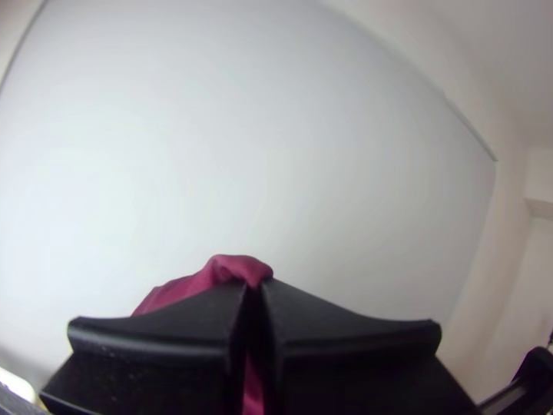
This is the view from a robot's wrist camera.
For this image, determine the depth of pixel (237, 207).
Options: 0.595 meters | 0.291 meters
0.595 meters
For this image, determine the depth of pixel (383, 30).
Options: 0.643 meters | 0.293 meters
0.643 meters
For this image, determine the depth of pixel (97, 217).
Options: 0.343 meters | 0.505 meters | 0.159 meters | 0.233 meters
0.505 meters
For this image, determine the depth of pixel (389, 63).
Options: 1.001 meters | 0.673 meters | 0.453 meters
0.673 meters
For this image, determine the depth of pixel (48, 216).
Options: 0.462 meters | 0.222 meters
0.462 meters
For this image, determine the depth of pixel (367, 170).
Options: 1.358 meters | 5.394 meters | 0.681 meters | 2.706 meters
0.681 meters
